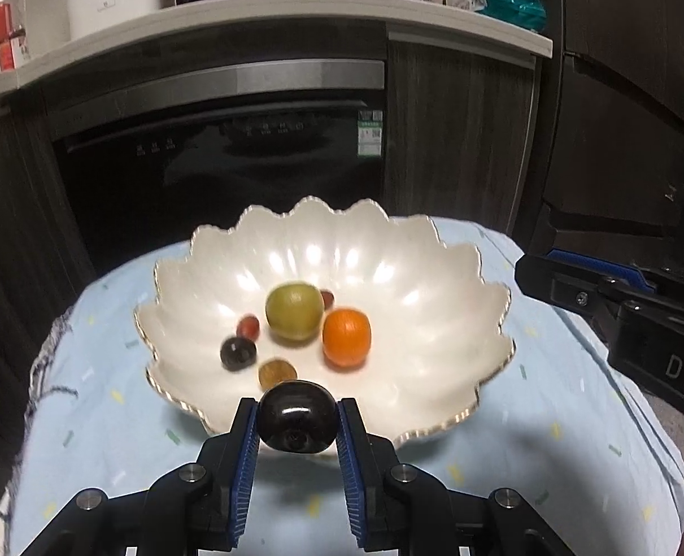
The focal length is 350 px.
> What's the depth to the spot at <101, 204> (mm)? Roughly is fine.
approximately 506mm
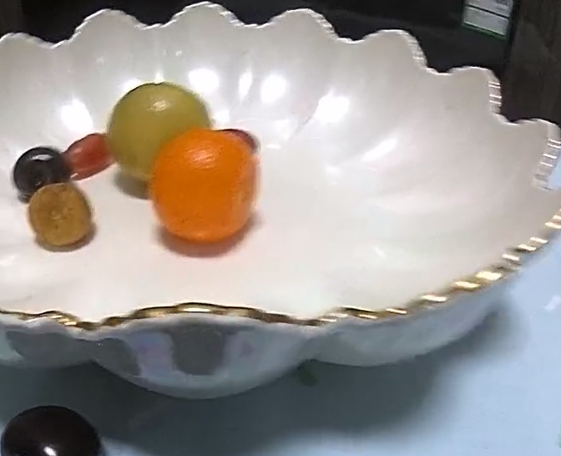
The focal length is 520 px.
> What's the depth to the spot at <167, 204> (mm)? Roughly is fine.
approximately 182mm
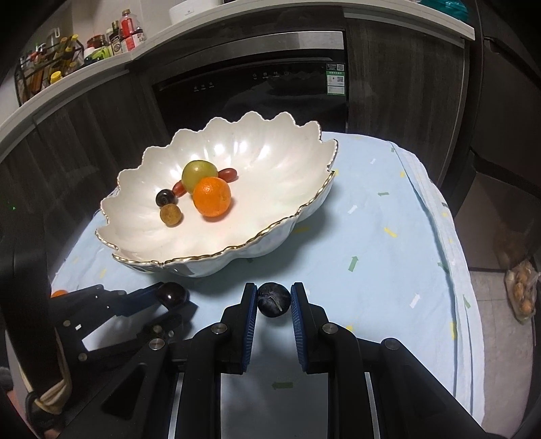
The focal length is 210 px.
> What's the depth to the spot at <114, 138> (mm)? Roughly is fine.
approximately 432mm
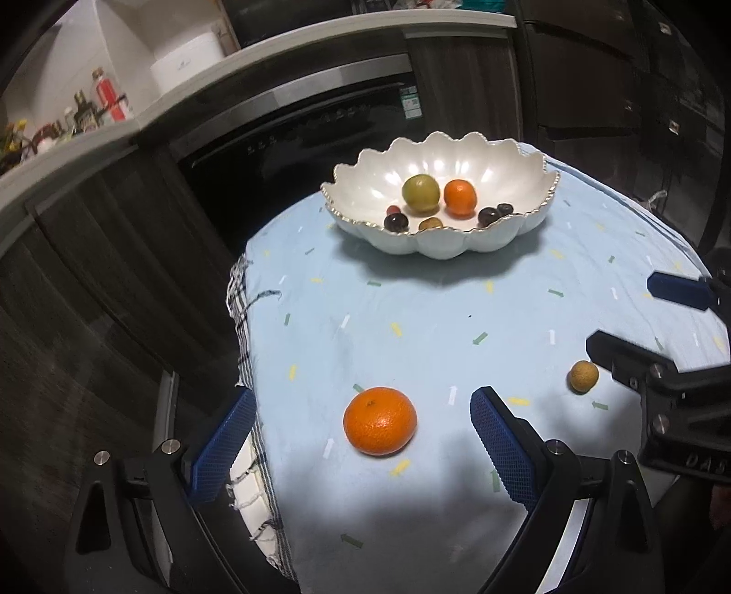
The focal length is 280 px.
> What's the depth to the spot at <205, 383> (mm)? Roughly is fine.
approximately 443mm
